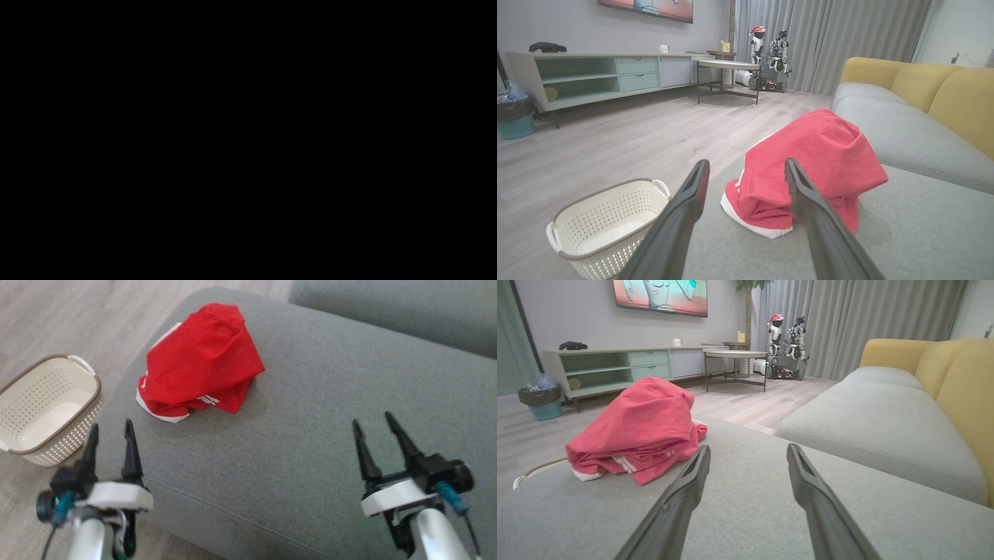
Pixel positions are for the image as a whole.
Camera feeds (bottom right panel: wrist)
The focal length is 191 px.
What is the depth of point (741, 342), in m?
2.981
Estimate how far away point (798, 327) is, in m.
3.107
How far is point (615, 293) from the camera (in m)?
1.777
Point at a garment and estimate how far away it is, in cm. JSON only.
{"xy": [640, 429], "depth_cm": 29.7}
